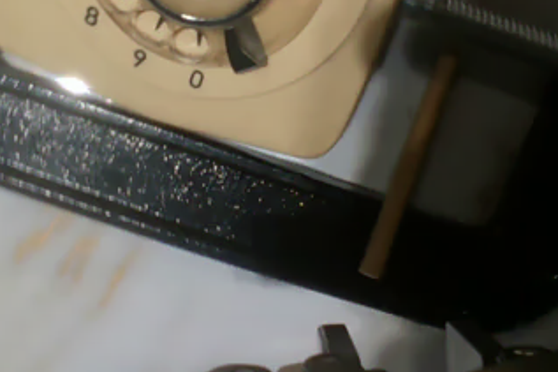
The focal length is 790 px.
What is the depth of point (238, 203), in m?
0.298
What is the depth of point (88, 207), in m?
0.297
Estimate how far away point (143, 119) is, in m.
0.289
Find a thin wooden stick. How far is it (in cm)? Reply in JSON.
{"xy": [414, 152], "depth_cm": 30.1}
